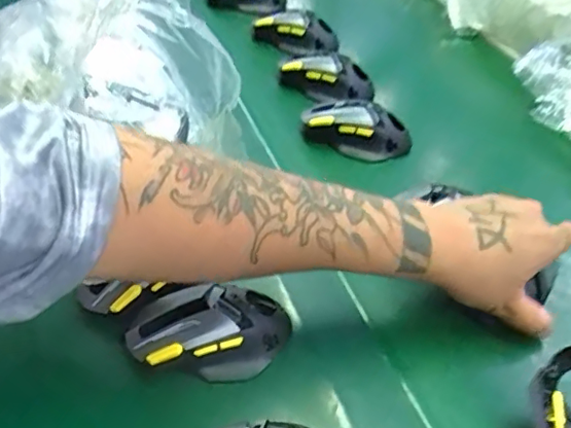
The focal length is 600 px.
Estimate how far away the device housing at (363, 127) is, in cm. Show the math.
Edges: (301, 131), (408, 131)
Real size ≈ 11.6 cm
Size in the image = 408 − 301 = 107 px
Distance = focal length × real size ÷ size in the image = 600 × 11.6 ÷ 107 = 65.0 cm
